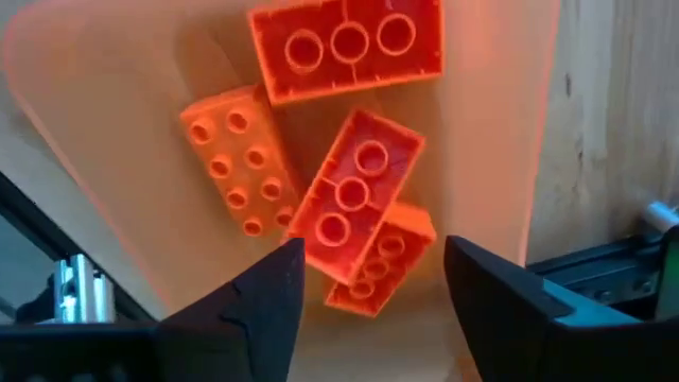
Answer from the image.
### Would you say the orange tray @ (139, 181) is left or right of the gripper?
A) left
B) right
A

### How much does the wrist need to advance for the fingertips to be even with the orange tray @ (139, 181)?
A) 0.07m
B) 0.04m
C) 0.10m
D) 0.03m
A

